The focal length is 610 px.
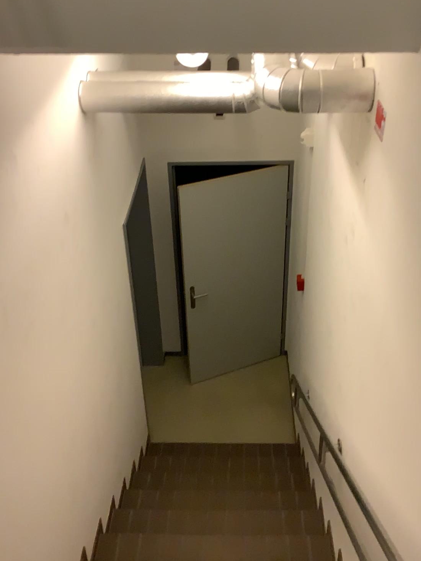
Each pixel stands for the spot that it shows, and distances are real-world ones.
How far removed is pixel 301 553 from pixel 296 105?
6.97 ft

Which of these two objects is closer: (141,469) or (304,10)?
(304,10)

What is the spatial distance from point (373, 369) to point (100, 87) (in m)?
1.77

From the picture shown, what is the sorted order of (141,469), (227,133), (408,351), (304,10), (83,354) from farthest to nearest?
(227,133), (141,469), (83,354), (408,351), (304,10)

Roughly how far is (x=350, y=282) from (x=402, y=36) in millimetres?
1230

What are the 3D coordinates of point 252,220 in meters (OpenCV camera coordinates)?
(0.35, -0.49, 4.92)

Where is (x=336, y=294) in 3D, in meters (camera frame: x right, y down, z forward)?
(0.60, 0.07, 2.89)

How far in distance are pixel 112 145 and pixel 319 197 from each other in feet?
4.06

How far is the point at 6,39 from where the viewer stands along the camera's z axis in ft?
5.00

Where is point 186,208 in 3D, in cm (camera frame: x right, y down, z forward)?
(-18, -54, 460)

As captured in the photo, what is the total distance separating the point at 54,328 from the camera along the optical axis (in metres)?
2.46

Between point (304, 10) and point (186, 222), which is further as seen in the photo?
point (186, 222)

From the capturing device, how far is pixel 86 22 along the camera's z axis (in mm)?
1490

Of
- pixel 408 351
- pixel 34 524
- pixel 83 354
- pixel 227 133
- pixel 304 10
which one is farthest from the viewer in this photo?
pixel 227 133

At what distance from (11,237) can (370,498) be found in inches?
59.5

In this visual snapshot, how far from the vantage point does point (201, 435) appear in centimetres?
491

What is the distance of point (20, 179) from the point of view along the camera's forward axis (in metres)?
2.03

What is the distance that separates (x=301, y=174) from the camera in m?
4.55

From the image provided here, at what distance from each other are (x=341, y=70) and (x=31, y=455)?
5.58 ft

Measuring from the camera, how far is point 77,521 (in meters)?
2.79

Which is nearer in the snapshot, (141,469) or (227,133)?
(141,469)

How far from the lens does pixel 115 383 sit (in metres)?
3.60

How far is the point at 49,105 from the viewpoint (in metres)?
2.33
